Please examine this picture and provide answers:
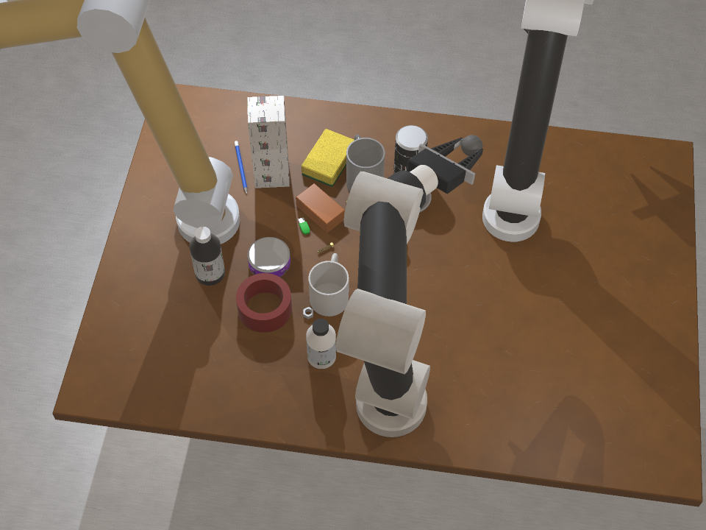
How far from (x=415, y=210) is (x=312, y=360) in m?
0.393

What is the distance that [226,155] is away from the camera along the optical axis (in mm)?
2422

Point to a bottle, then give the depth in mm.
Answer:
(207, 257), 2161 mm

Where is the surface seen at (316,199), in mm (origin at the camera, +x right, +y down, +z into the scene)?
(-75, -134, 2318)

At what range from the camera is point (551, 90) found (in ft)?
6.751

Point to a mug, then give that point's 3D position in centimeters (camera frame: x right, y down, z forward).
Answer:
[364,157], at (2.4, -22.5, 236.8)

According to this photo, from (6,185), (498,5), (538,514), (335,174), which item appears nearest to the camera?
(335,174)

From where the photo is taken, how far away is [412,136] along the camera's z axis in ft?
7.534

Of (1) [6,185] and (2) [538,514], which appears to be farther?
(1) [6,185]

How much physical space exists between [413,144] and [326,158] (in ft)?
0.667

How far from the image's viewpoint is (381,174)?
232.0cm

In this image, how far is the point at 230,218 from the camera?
2.289m

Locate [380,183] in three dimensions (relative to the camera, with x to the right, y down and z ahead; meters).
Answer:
(0.046, -0.136, 1.889)

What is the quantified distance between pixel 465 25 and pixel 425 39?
141mm

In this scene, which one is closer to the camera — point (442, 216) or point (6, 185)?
point (442, 216)

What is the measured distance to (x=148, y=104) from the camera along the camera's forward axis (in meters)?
1.974

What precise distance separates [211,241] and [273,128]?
0.845 ft

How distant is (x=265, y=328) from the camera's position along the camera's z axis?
2.175 meters

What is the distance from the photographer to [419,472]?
269.8 centimetres
